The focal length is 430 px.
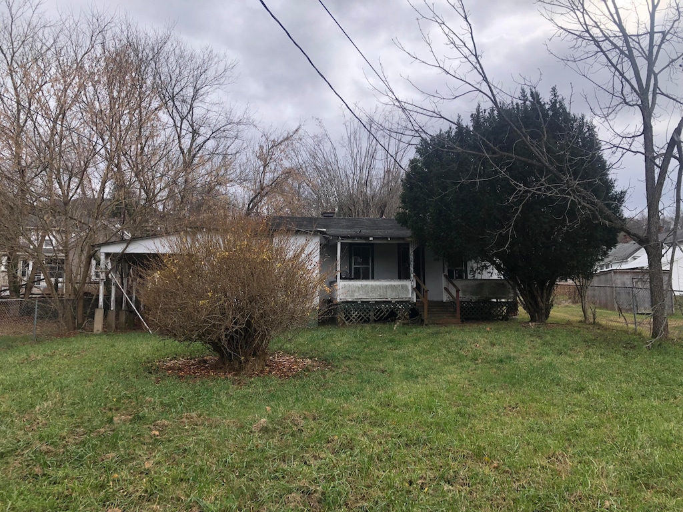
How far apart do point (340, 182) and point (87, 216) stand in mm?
17933

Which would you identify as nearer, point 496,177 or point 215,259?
point 215,259

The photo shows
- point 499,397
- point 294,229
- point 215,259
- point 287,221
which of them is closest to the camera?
point 499,397

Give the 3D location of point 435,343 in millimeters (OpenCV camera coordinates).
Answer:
(2196, 2025, 10109)

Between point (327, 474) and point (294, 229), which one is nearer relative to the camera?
point (327, 474)

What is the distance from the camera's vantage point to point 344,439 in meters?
4.32

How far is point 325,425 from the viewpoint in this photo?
4711 mm

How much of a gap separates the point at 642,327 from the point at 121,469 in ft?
45.2

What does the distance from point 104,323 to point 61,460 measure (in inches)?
435

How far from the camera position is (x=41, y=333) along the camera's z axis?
41.2 feet

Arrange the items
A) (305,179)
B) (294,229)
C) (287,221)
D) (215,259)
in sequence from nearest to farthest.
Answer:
(215,259) < (294,229) < (287,221) < (305,179)

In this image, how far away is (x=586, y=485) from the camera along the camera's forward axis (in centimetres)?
347

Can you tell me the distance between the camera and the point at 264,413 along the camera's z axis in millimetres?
5145

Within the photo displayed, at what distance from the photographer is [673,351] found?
853cm

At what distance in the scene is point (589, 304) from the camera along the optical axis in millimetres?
20078

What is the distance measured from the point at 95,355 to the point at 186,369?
8.84 ft

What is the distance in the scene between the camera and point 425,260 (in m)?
17.0

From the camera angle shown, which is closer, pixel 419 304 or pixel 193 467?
pixel 193 467

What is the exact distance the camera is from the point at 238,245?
6.91m

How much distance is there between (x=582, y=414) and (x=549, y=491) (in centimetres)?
204

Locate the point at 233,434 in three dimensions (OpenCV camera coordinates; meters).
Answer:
(-1.12, 1.84, 4.48)

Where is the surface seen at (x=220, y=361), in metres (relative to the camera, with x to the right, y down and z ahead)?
(-2.12, 1.84, 7.62)

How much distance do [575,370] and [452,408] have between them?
3171 mm
